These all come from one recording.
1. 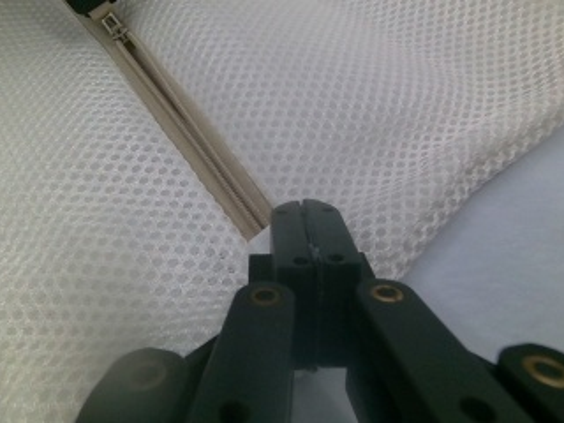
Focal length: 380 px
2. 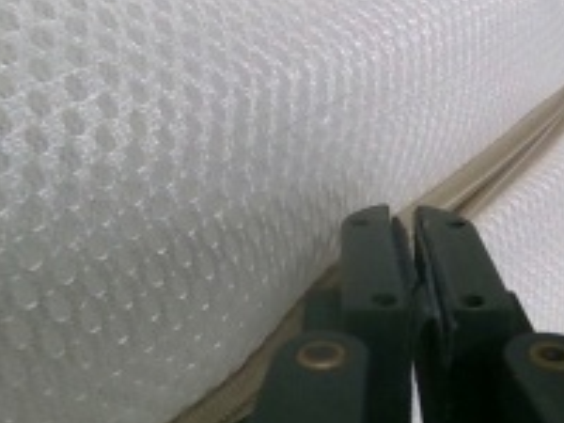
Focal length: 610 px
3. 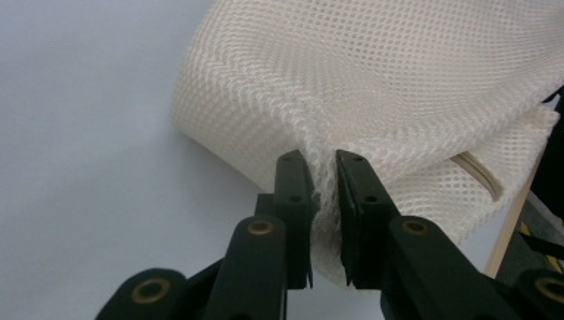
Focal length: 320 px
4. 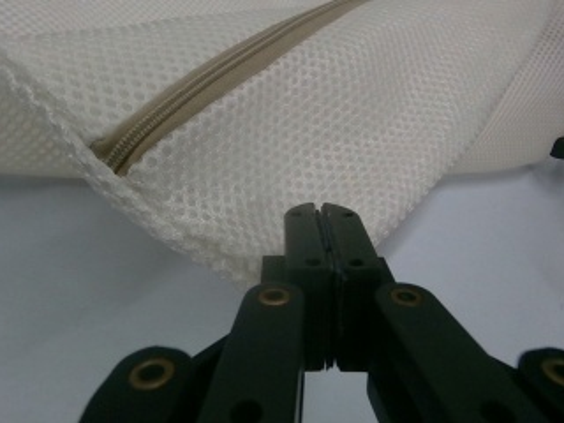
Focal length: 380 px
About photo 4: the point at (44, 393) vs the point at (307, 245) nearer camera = the point at (307, 245)
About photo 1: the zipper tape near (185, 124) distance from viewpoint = 0.127 m
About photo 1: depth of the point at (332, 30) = 0.167 m
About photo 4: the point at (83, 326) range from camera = 0.143 m
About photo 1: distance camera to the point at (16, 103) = 0.129 m
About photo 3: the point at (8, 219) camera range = 0.135 m
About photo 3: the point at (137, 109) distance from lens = 0.175 m
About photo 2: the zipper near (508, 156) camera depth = 0.179 m
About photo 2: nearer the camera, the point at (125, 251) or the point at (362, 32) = the point at (125, 251)
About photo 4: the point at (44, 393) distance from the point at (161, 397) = 0.108 m
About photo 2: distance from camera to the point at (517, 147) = 0.182 m
